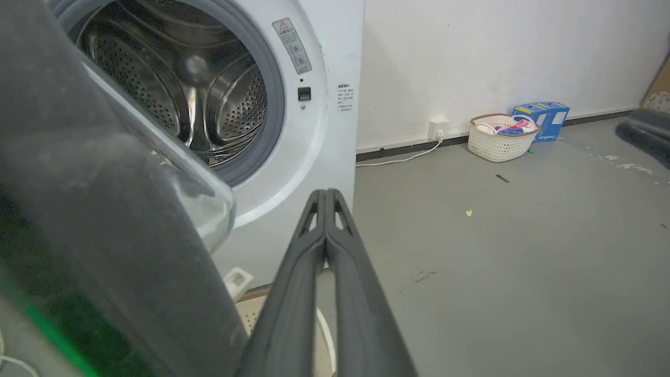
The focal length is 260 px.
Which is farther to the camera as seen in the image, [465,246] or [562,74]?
[562,74]

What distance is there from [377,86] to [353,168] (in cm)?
64.0

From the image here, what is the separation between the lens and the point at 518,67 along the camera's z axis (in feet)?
4.018

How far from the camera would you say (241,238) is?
20.80 inches

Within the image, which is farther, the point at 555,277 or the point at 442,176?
the point at 442,176

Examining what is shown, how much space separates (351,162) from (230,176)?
0.766 feet

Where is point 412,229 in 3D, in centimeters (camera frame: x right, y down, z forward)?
(26.5, 15.5, 84.4)

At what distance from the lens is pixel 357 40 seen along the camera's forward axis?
0.396 meters

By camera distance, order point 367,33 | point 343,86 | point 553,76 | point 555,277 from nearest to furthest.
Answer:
point 343,86, point 555,277, point 367,33, point 553,76

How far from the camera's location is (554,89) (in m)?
1.400

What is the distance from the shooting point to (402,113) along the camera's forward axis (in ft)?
3.754

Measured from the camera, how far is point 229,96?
73.9 cm

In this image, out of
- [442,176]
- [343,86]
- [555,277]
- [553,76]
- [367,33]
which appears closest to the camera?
[343,86]

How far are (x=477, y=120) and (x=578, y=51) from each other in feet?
2.418

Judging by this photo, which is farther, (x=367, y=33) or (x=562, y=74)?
(x=562, y=74)

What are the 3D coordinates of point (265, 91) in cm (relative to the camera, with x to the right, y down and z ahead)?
(-11.2, -15.2, 42.4)

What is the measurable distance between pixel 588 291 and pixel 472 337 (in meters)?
0.383

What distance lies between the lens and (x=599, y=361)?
1.657 ft

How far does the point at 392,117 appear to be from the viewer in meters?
1.136

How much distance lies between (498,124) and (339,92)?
118.9cm

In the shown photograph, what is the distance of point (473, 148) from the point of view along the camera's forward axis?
1268mm

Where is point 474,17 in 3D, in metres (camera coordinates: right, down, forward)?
(0.583, -0.675, 1.012)

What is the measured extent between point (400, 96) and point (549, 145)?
0.924 metres
